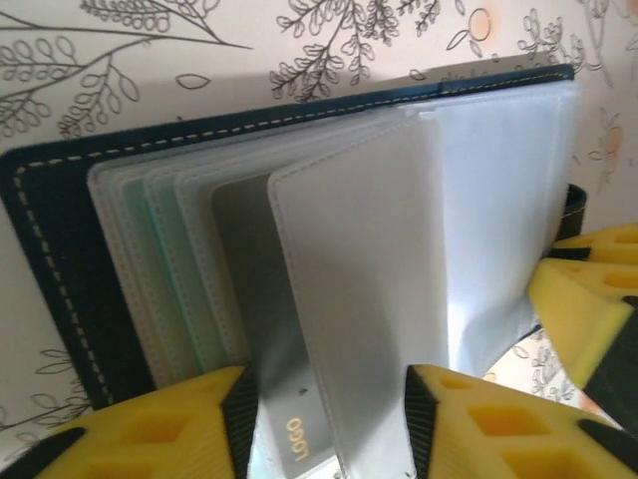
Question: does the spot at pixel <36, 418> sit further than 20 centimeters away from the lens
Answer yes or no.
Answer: No.

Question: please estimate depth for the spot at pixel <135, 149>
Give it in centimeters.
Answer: Roughly 7.7 centimeters.

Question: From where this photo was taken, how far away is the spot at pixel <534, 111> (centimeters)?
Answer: Roughly 12.0 centimeters.

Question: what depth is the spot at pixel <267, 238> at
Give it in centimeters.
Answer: Roughly 8.4 centimeters.

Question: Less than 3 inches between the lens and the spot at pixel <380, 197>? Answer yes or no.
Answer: No.

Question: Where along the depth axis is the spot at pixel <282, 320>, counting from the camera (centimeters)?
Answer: Roughly 9.1 centimeters.

